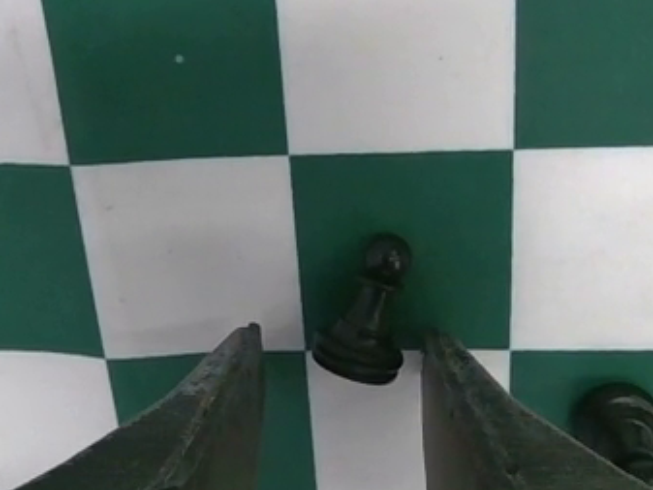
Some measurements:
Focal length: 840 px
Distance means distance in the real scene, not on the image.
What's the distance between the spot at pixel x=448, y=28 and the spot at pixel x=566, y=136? about 2.6 cm
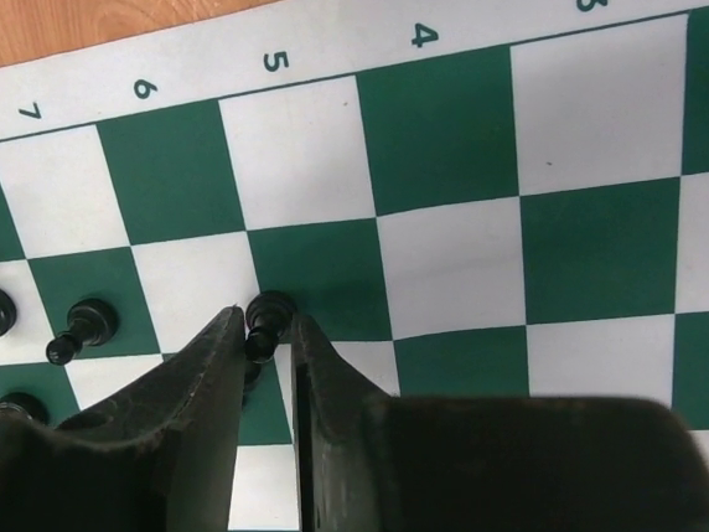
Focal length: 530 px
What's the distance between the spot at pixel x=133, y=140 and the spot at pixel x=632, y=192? about 13.2 cm
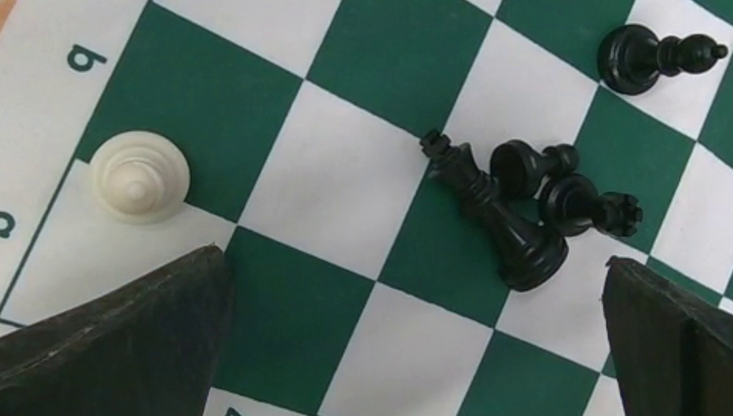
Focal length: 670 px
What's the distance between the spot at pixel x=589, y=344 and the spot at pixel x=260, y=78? about 11.8 cm
